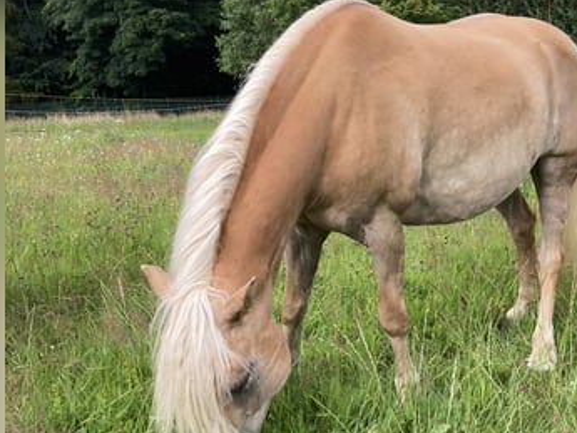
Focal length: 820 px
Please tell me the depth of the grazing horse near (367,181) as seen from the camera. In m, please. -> The estimated depth of the grazing horse near (367,181) from the camera is 2.77 metres.
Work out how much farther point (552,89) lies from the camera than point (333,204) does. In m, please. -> Relative to point (333,204), point (552,89) is further back by 0.72 metres.
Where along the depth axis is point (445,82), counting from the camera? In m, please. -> Measured from the camera, point (445,82) is 3.02 metres away.
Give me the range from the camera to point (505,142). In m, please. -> The camera sees point (505,142) at a depth of 3.21 metres.
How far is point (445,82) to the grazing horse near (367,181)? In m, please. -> A straight line from point (445,82) to the grazing horse near (367,181) would be 0.54 metres long.
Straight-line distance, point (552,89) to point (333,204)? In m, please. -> The vector from point (552,89) to point (333,204) has a length of 1.27 metres.
